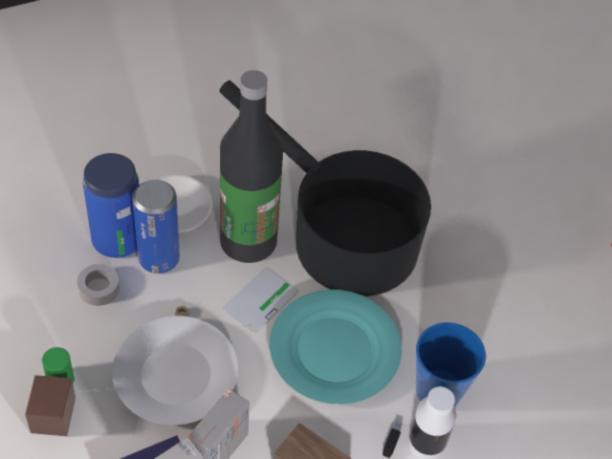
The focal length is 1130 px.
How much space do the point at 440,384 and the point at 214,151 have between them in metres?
0.499

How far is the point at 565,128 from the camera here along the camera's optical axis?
165.3 cm

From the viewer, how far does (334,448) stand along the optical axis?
4.216 ft

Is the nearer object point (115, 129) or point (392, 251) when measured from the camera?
point (392, 251)

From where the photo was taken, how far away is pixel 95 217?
1400mm

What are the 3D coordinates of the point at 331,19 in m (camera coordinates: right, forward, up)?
(0.040, 1.762, 0.328)

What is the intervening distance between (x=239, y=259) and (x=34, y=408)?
1.098 feet

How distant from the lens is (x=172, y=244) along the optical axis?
4.643 ft

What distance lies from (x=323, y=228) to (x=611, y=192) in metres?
0.418

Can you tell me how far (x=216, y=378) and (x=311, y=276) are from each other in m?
0.196

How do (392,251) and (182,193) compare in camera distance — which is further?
(182,193)

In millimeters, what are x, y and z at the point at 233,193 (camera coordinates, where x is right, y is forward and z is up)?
(-87, 1367, 43)

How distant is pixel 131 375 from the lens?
135.3 centimetres

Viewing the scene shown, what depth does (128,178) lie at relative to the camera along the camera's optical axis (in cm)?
136.8

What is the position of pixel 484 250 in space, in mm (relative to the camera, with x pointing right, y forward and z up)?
(240, 1510, -28)

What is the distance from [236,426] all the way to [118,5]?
2.546ft

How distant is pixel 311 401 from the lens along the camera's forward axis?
1.358 m

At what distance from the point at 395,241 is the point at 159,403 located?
0.387 metres

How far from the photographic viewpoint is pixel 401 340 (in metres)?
1.417

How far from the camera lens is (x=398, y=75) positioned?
5.571 feet
